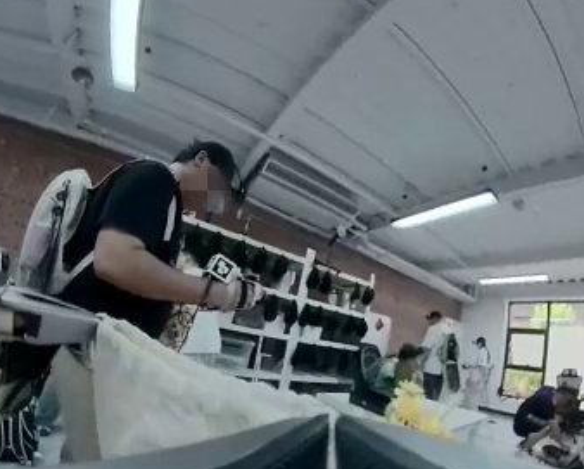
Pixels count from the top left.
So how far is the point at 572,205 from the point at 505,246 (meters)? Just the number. 1.47
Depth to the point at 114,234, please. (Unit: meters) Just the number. 0.63
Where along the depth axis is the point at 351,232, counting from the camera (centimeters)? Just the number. 360
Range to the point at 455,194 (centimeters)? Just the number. 267
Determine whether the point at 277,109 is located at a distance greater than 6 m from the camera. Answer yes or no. No.
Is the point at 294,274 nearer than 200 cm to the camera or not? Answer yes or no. No.
